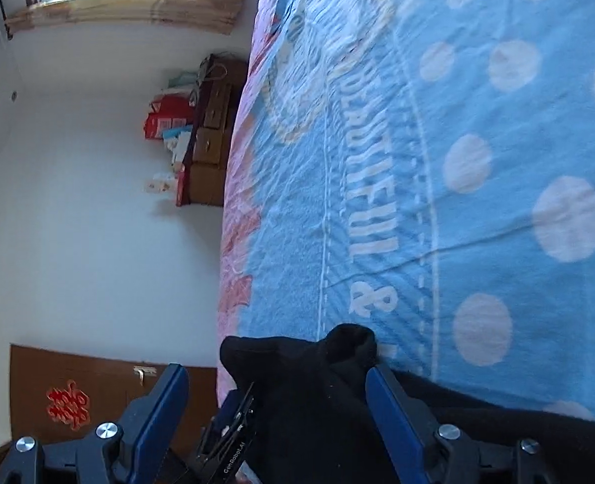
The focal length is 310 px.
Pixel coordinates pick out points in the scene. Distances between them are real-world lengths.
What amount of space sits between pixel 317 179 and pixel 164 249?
2.05m

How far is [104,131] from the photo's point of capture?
7.060 ft

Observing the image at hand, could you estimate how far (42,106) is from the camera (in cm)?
197.5

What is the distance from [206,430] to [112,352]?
1.89 metres

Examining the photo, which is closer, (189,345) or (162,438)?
(162,438)

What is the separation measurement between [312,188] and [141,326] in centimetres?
200.5

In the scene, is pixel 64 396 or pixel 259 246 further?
pixel 64 396

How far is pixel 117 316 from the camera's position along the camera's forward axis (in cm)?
182.3

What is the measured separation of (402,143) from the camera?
7.02 inches

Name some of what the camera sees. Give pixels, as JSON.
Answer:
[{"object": "bedspread", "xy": [521, 144]}]

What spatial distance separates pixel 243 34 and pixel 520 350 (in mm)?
2492

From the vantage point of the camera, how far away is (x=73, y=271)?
70.05 inches

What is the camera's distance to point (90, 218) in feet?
6.35

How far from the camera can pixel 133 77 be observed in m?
2.17

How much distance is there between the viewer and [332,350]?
0.612 feet

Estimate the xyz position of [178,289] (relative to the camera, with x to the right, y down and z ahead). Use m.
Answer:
(-0.847, 0.323, 2.050)

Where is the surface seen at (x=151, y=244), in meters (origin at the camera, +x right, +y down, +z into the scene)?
(-1.059, -0.007, 2.062)
